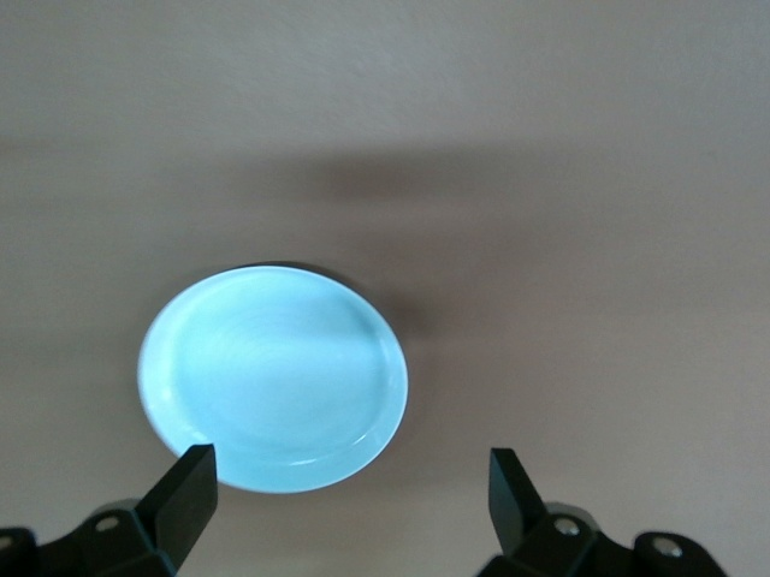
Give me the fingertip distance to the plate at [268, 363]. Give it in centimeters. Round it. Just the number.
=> 19
